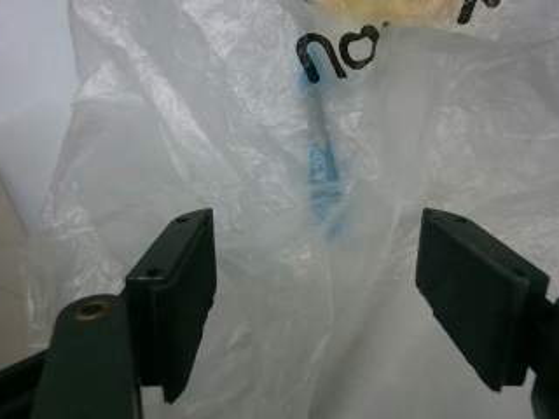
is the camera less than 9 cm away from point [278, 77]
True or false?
False.

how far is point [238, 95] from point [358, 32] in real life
It comes to 7.6 cm.

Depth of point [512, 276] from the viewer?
Maybe 6.9 cm.

